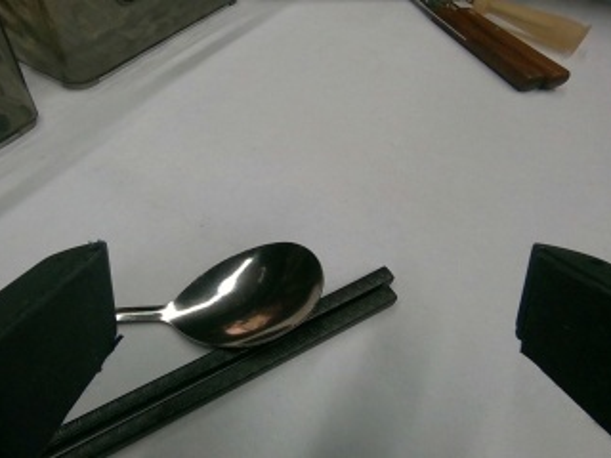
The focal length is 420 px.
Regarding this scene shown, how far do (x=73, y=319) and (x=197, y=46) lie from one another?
221mm

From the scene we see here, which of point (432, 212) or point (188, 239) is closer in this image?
point (188, 239)

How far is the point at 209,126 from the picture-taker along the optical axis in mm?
203

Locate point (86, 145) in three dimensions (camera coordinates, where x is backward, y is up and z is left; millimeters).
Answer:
(-182, 38, 100)

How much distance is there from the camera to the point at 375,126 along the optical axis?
223 millimetres

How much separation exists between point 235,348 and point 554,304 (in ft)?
0.294

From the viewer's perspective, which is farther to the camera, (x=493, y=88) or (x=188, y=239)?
(x=493, y=88)

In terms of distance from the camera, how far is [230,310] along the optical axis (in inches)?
5.22

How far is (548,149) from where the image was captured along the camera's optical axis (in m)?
0.233

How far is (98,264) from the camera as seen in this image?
0.249ft

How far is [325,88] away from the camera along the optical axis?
23.9cm

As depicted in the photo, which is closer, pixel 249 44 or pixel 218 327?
pixel 218 327

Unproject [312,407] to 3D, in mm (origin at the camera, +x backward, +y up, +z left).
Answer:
(-127, -55, -2)

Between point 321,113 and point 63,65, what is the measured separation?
0.429ft

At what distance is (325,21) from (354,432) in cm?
26.8

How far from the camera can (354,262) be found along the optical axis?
165 mm

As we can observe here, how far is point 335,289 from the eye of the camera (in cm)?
15.5

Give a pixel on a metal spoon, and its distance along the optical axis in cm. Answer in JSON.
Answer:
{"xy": [256, 291], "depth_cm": 13.5}
